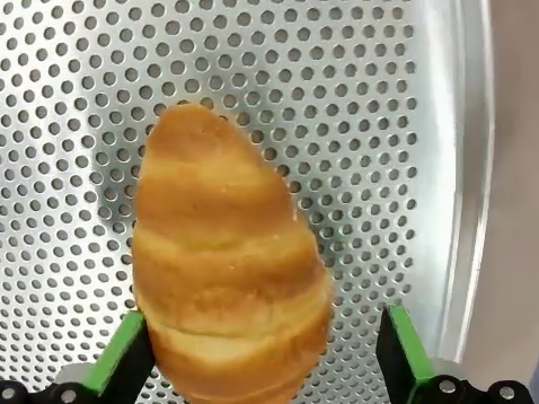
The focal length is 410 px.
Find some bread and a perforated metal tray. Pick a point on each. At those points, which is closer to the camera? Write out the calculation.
Bread: pixel (232, 287), depth: about 11.4 cm
Perforated metal tray: pixel (335, 37), depth: about 13.5 cm
Comparison: 11.4 < 13.5
Closer: bread
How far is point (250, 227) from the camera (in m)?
0.115
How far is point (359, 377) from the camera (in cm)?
19.1
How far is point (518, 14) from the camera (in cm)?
13.9
